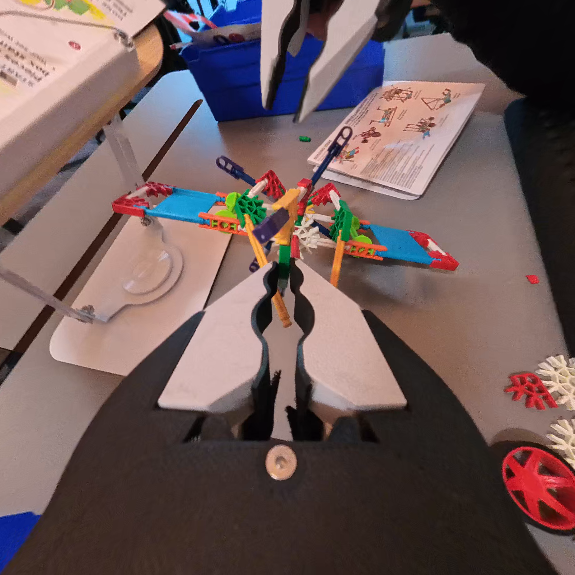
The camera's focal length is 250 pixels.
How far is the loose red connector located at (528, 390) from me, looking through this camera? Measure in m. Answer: 0.183 meters
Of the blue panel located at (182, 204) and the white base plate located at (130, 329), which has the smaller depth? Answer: the blue panel
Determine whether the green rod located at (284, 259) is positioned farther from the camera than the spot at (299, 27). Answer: no
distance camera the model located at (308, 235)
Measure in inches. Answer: 7.4 inches
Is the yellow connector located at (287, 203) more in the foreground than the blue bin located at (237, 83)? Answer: yes
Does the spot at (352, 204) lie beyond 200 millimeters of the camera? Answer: yes
